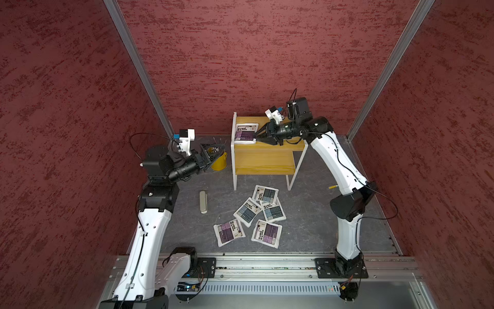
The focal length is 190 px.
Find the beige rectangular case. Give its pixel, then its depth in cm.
(203, 198), 91.2 cm
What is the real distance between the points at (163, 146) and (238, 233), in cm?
53.4
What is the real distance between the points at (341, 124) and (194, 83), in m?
0.926
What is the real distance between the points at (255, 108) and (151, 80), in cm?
57.2
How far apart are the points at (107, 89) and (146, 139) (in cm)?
31.4
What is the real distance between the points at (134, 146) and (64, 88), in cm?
37.0
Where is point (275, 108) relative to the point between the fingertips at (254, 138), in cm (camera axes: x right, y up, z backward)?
7.9, 11.4, 0.8
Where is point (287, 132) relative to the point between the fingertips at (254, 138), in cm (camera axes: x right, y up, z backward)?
11.2, 1.3, 8.4
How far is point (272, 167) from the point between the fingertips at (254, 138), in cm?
21.1
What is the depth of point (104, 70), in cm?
70.3
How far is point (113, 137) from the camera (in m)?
0.747
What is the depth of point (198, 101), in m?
1.069
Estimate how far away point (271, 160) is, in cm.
91.0
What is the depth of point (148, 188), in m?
0.485
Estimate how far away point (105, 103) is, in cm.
70.6
